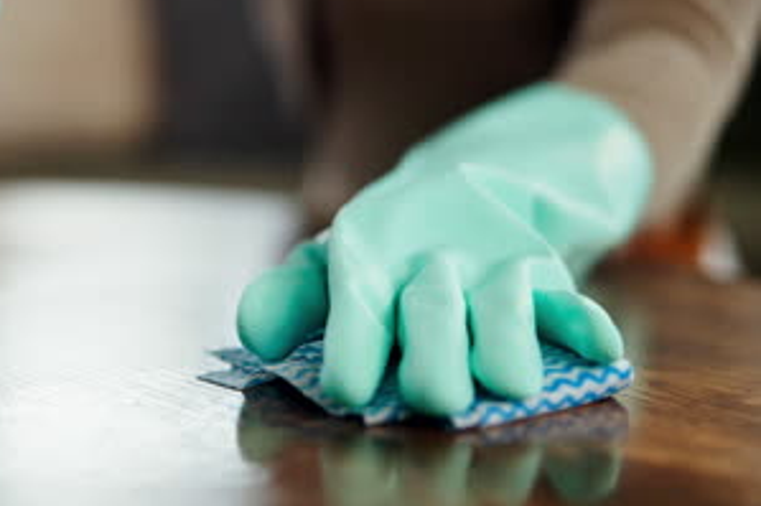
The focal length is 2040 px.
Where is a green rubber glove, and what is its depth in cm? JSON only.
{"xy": [464, 258], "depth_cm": 85.9}
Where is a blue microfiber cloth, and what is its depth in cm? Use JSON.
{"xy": [390, 403], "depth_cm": 78.3}
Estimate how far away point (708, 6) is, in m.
1.12
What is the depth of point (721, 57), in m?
1.13
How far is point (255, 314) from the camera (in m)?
0.84
